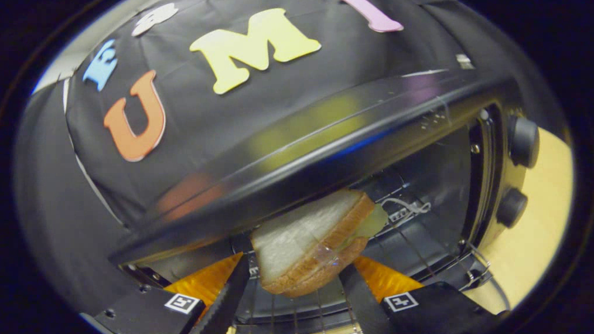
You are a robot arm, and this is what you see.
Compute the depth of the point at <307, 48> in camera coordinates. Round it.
46 cm

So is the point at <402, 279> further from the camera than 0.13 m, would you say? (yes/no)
No

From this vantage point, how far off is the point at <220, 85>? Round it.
47 cm

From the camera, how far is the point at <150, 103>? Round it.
47 cm

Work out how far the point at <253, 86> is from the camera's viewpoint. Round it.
48 cm

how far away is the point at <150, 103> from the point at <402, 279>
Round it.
75 cm

